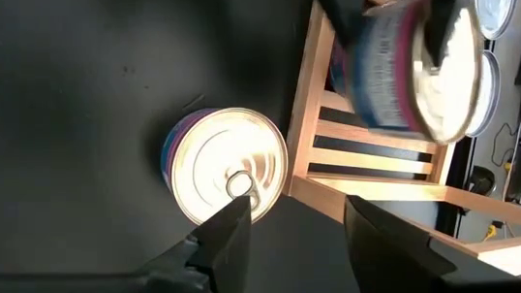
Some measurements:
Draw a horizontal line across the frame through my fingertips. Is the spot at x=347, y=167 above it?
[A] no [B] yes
[B]
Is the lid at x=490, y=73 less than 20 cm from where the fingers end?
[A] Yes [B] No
[B]
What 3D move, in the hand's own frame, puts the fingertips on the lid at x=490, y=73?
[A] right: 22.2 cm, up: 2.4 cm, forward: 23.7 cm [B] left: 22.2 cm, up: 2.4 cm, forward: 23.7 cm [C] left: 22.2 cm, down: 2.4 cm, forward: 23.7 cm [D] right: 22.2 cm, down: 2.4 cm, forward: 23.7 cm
[A]
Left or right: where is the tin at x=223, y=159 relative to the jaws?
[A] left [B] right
[A]
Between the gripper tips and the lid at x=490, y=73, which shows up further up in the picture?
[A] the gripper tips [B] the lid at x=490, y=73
[B]
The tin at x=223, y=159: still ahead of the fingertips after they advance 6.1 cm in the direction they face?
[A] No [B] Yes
[B]
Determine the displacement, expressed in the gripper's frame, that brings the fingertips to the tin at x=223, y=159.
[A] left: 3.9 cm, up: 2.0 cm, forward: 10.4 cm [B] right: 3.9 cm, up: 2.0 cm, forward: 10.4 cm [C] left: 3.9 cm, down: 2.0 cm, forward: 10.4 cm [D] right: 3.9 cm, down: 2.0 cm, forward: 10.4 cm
[C]
